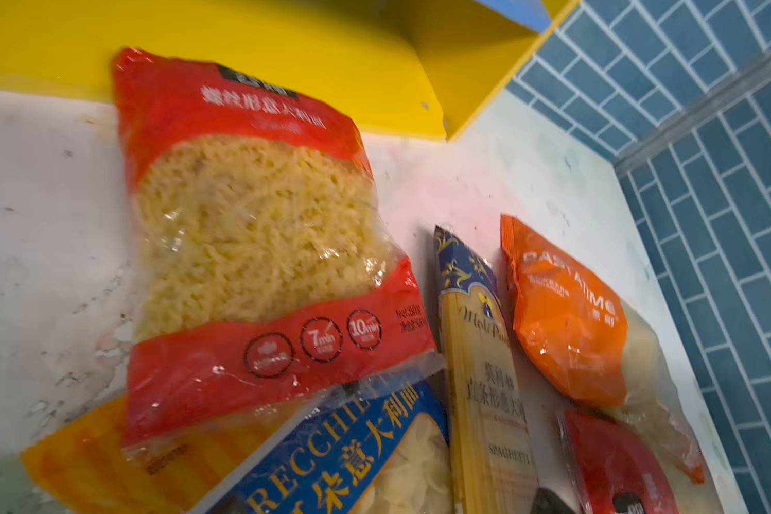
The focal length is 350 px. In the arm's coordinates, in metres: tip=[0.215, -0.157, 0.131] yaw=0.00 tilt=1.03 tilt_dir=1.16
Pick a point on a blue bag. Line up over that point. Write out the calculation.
Blue bag: at (376, 502)
Spot straight below the gripper: (286, 498)
Offset right in the image ≈ 0.049 m
Offset up in the image ≈ -0.004 m
Image right, in the arm's axes = (cos(yaw), sin(yaw)) = (cos(0.00), sin(0.00)) = (1.000, 0.000)
Image up, in the arm's axes = (-sin(yaw), cos(yaw)) = (0.000, 1.000)
Move = offset right × image right + offset up × image up = 0.049 × (1.000, 0.000) + (-0.004) × (0.000, 1.000) = (0.049, -0.004) m
Target = tip + move = (0.215, -0.157) + (0.049, -0.004) = (0.264, -0.161) m
Length of the move = √(0.049² + (-0.004)²) = 0.049 m
Already lined up (within 0.02 m)? 0.049 ≥ 0.02, so no
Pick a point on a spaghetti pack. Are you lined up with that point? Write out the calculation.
Spaghetti pack: at (489, 396)
Spot straight below the gripper: (286, 498)
Offset right in the image ≈ 0.136 m
Offset up in the image ≈ 0.054 m
Image right, in the arm's axes = (cos(yaw), sin(yaw)) = (cos(0.00), sin(0.00)) = (1.000, 0.000)
Image up, in the arm's axes = (-sin(yaw), cos(yaw)) = (0.000, 1.000)
Move = offset right × image right + offset up × image up = 0.136 × (1.000, 0.000) + 0.054 × (0.000, 1.000) = (0.136, 0.054) m
Target = tip + move = (0.215, -0.157) + (0.136, 0.054) = (0.351, -0.103) m
Length of the move = √(0.136² + 0.054²) = 0.146 m
Lined up (within 0.02 m)? 0.146 ≥ 0.02, so no
